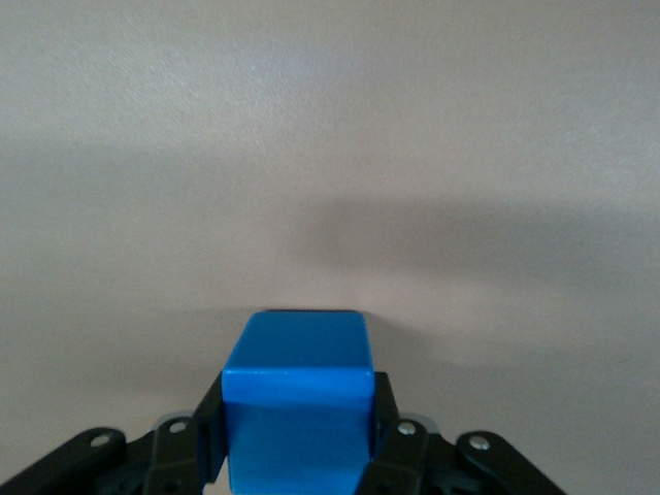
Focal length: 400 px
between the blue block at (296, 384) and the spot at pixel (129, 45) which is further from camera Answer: The spot at pixel (129, 45) is the farther one.
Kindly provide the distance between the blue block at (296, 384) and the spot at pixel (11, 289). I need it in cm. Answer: approx 13.9 cm
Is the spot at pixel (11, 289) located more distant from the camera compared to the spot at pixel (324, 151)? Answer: Yep.
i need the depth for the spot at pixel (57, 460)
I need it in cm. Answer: The camera is 10.0 cm from the spot at pixel (57, 460).
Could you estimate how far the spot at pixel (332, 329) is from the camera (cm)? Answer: The spot at pixel (332, 329) sits about 14.5 cm away.
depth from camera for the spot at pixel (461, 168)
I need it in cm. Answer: Depth: 14.6 cm.
